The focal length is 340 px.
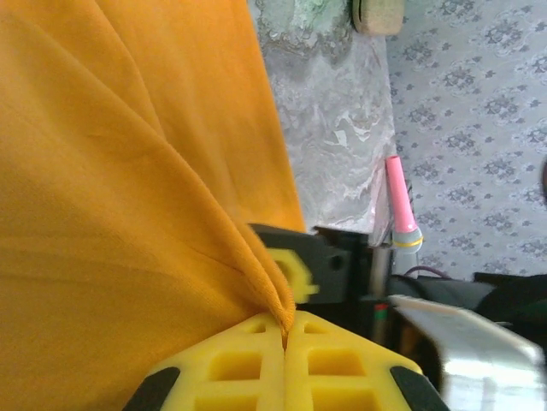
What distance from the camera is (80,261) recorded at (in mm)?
90

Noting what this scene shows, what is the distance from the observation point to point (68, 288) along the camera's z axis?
3.55 inches

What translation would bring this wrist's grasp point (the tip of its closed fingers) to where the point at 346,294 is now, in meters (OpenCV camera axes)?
(0.027, 0.002, 0.045)

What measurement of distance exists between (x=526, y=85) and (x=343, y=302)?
0.598 meters

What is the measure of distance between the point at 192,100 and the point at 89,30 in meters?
0.075

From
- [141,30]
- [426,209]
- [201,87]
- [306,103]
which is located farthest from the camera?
[426,209]

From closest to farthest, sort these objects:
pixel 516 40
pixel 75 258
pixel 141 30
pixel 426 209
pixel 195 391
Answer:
pixel 195 391
pixel 75 258
pixel 141 30
pixel 516 40
pixel 426 209

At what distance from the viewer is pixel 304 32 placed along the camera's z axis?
0.327m

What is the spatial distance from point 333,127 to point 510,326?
0.932 ft

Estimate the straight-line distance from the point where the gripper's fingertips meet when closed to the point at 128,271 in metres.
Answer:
0.046

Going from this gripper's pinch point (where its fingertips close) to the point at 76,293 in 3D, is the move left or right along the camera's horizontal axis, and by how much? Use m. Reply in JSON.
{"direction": "left", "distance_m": 0.056}

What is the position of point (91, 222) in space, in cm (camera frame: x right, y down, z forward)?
(-5.1, 0.4, 9.1)

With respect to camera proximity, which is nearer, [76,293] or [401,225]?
[76,293]

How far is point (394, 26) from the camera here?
47.4cm

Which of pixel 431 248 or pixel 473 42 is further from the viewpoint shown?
pixel 431 248

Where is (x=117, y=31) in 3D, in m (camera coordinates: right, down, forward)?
(-0.078, -0.085, 0.162)

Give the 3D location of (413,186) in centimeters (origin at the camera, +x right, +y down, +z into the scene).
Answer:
(29.1, -4.2, 71.9)

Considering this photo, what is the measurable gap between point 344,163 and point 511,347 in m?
0.345

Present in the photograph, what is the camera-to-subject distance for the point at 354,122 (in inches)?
17.31

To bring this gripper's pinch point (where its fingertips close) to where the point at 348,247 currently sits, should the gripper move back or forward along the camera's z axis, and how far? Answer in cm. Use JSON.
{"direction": "forward", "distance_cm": 6.2}

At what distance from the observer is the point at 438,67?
589mm

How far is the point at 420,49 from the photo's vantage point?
1.938 feet

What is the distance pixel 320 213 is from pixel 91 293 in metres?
0.296

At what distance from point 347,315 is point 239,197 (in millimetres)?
129

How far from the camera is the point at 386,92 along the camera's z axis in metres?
0.552

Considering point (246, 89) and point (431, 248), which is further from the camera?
point (431, 248)

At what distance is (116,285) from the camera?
0.093 m
